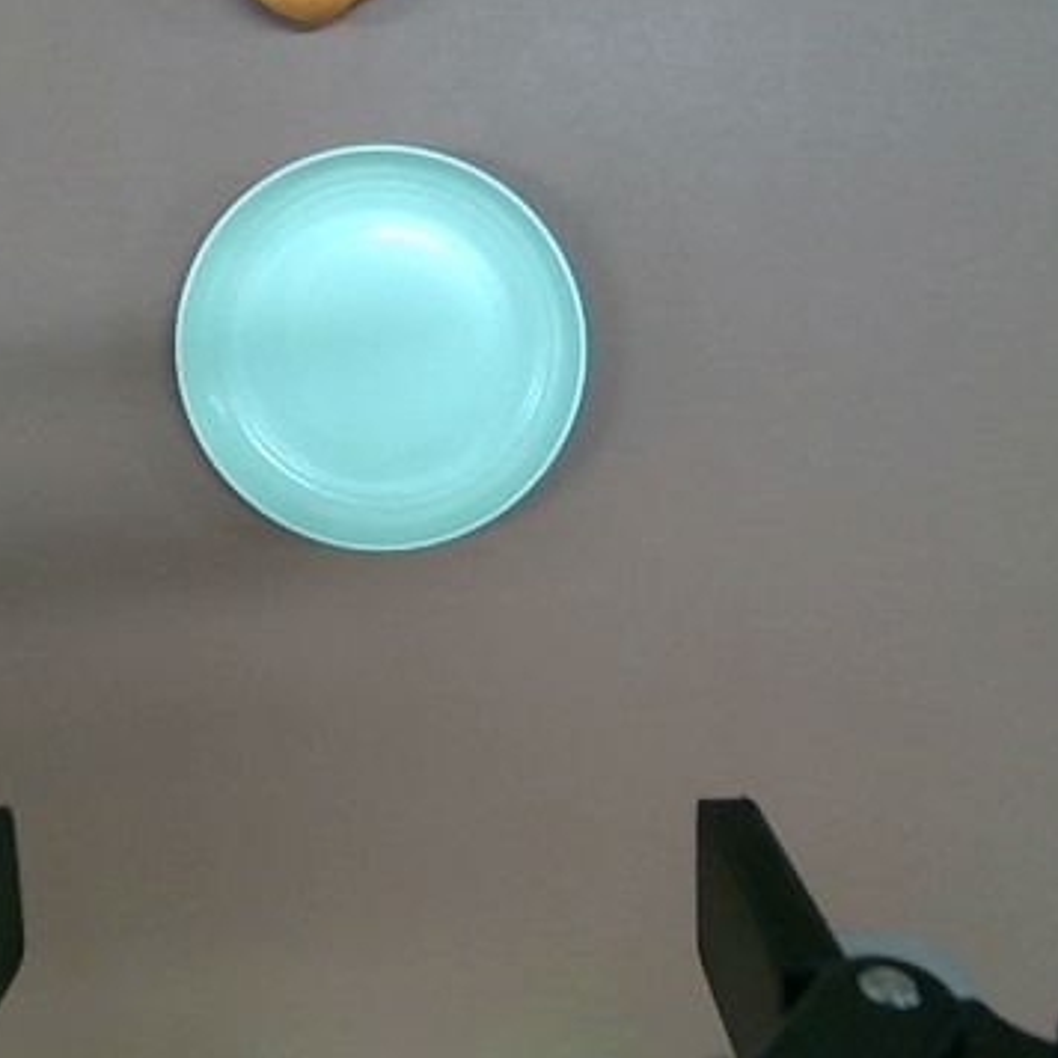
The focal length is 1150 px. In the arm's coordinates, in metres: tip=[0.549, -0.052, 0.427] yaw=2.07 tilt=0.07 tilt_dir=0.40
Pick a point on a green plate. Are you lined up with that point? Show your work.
Green plate: pixel (378, 319)
Spot straight below the gripper: (430, 338)
Error right in the image ≈ -0.026 m
Error up in the image ≈ 0.009 m
Image right, in the arm's axes = (cos(yaw), sin(yaw)) = (cos(2.07), sin(2.07)) = (-0.479, 0.878)
Image up, in the arm's axes = (-sin(yaw), cos(yaw)) = (-0.878, -0.479)
Move = error right × image right + error up × image up = -0.026 × (-0.479, 0.878) + 0.009 × (-0.878, -0.479) = (0.005, -0.027) m
New position = tip + move = (0.549, -0.052) + (0.005, -0.027) = (0.554, -0.079) m
Distance to move = √(0.005² + (-0.027)²) = 0.027 m
Lined up (within 0.02 m)? 0.027 ≥ 0.02, so no
